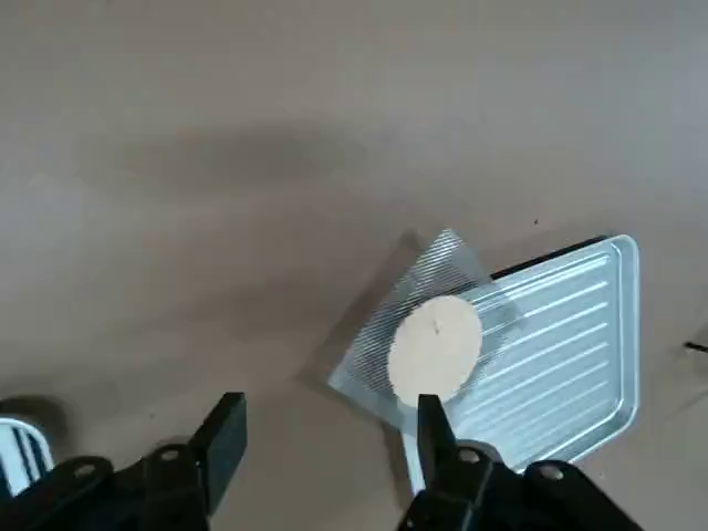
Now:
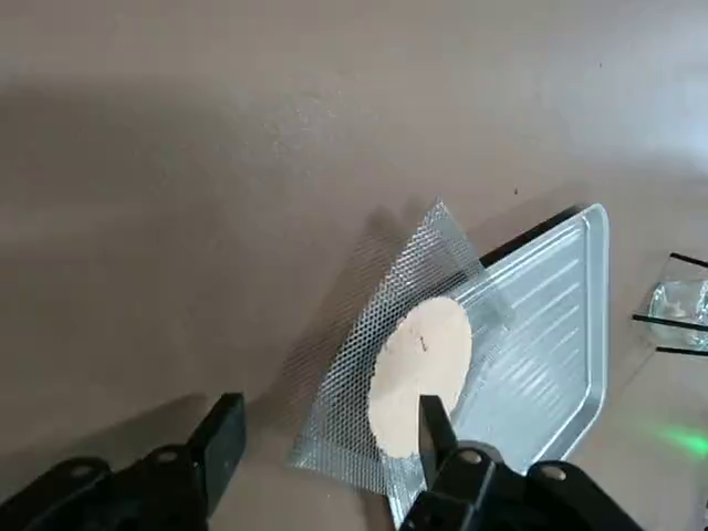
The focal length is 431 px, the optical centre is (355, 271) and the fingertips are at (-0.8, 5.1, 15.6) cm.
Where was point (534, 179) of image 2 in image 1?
[554, 212]
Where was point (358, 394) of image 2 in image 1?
[381, 353]
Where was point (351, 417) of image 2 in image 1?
[374, 366]
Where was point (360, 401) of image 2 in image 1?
[382, 357]
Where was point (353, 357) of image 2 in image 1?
[378, 327]
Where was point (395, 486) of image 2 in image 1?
[408, 427]
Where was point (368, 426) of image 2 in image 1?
[388, 376]
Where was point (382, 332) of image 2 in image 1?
[401, 313]
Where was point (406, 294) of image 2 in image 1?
[421, 290]
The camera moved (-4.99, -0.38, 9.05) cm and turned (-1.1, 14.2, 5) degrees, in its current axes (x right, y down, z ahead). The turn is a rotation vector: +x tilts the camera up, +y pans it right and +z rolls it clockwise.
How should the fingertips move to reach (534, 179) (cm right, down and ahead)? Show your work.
Same point in image 1: (554, 212)
Lens distortion: small
With the camera's turn undone = (554, 212) rotated by (1.1, -14.2, -5) degrees = (430, 197)
Disparity in x = 430 - 534 = -104 px
Pixels from centre = 430 - 355 = 75 px
Depth = (focal length × move right - pixels from centre × move ahead) / disparity = (431 × (-4.99) - 75 × 9.05) / (-104) = (-2150.69 - 678.75) / (-104) = -2829.44 / (-104) = 27.2 cm
Right of the camera = (x - centre x) × depth / focal length = (534 - 355) × 27.2 / 431 = 11.3 cm
Down from the camera = (y - centre y) × depth / focal length = (179 - 271) × 27.2 / 431 = -5.8 cm
From the fingertips = (right, down, depth) - fingertips = (11.3, -5.8, 27.2) - (-0.8, 5.1, 15.6) = (12.1, -10.9, 11.6) cm
Between the fingers? no
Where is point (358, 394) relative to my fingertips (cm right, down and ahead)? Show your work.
Same point in image 1: (381, 353)
Lens distortion: small
With the camera's turn undone = (381, 353) rotated by (1.1, -14.2, -5) degrees = (280, 348)
Disparity in x = 280 - 358 = -78 px
Pixels from centre = 280 - 355 = -75 px
Depth = (focal length × move right - pixels from centre × move ahead) / disparity = (431 × (-4.99) - (-75) × 9.05) / (-78) = (-2150.69 - (-678.75)) / (-78) = -1471.94 / (-78) = 18.9 cm
Right of the camera = (x - centre x) × depth / focal length = (358 - 355) × 18.9 / 431 = 0.1 cm
Down from the camera = (y - centre y) × depth / focal length = (394 - 271) × 18.9 / 431 = 5.4 cm
From the fingertips = (right, down, depth) - fingertips = (0.1, 5.4, 18.9) - (-0.8, 5.1, 15.6) = (0.9, 0.3, 3.3) cm
Between the fingers? no
